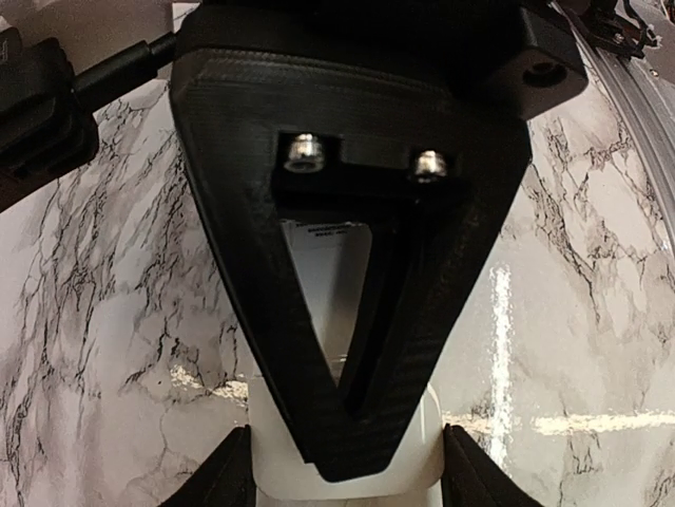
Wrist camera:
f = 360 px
[INFO] end effector lateral offset to the remote control at x=276, y=470: Left: 0.019 m.
